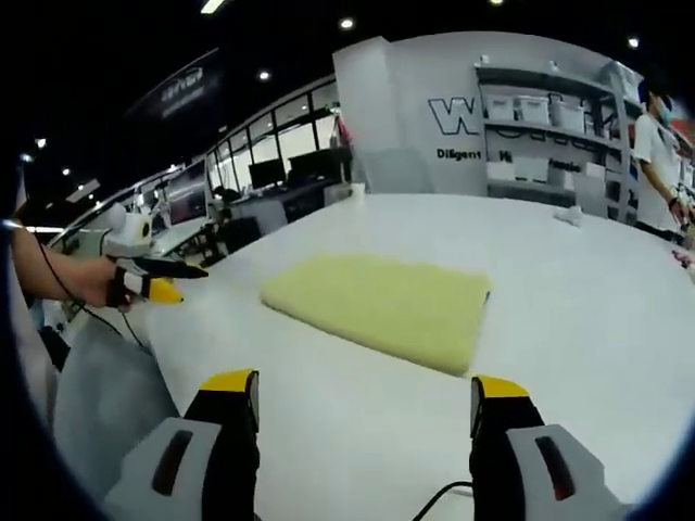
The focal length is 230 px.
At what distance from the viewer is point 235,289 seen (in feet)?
1.57

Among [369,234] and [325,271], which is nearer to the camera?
[325,271]

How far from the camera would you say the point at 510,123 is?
129.1 cm

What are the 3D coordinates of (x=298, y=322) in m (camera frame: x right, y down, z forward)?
(-0.099, 0.080, 0.347)

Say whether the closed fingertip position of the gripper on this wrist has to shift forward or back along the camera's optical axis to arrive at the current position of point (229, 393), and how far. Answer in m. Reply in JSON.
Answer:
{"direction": "back", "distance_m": 0.049}

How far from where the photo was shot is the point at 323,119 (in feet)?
10.68

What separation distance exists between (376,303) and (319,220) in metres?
0.60

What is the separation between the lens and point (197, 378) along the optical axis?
0.829 ft

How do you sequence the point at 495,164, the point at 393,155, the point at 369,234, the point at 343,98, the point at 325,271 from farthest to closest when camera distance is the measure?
the point at 343,98 → the point at 495,164 → the point at 393,155 → the point at 369,234 → the point at 325,271

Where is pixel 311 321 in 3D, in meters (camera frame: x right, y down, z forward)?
(-0.077, 0.077, 0.343)

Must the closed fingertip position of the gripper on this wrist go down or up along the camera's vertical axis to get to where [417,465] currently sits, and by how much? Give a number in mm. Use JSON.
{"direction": "down", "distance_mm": 113}

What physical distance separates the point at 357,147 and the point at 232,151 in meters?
4.05

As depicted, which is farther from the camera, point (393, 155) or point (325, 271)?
point (393, 155)

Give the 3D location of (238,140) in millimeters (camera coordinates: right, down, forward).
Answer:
(-2964, -3187, 4316)

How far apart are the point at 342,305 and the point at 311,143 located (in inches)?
160.71

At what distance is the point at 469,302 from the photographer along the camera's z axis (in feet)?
1.03

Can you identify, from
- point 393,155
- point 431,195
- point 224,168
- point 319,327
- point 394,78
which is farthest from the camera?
point 224,168

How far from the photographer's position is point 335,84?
109.22 inches

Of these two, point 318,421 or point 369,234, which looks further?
point 369,234

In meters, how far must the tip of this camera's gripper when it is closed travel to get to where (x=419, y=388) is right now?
0.13

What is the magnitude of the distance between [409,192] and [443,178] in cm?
143.9

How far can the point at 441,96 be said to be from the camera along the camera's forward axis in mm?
1919

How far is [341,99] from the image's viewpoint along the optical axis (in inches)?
89.96

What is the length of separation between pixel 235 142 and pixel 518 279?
243.08 inches

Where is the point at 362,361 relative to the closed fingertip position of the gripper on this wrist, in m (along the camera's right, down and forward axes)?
(-0.010, 0.054, 0.138)

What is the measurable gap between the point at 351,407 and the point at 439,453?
103 mm

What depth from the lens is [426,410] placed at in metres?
0.19
